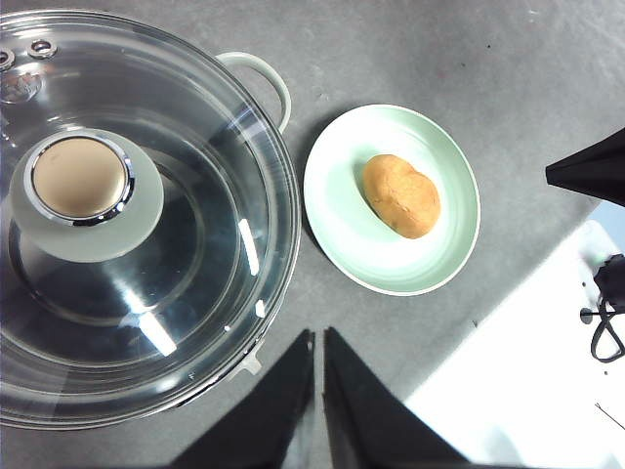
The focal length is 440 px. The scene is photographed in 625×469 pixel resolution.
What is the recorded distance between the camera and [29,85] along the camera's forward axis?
28.1 cm

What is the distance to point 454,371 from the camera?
18.46 inches

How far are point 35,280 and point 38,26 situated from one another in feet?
0.581

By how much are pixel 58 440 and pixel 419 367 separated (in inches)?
12.85

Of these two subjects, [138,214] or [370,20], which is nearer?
[138,214]

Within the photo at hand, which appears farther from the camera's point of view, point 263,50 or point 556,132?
point 556,132

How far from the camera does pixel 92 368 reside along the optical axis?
302 millimetres

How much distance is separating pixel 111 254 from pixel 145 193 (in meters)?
0.035

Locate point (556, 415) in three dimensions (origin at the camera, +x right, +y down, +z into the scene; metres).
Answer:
(0.257, 0.202, 0.496)

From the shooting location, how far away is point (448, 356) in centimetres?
47.1

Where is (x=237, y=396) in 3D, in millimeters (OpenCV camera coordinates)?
(-78, 145, 398)

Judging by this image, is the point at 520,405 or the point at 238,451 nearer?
the point at 238,451

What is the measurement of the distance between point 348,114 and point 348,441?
0.415 m

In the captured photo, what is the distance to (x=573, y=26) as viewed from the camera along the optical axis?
0.639m

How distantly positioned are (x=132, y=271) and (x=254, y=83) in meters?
0.218

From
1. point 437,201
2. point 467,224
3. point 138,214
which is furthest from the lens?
point 467,224

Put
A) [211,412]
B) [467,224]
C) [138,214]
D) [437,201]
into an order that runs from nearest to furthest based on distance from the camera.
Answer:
[138,214], [211,412], [437,201], [467,224]

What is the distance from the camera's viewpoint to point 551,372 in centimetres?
50.6

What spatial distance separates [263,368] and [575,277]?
0.395 m

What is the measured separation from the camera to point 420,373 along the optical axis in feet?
1.499

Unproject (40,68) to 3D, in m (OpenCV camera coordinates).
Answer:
(-0.176, -0.102, 0.274)

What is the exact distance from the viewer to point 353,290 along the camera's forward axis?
45.3 cm

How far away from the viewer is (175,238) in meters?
0.372
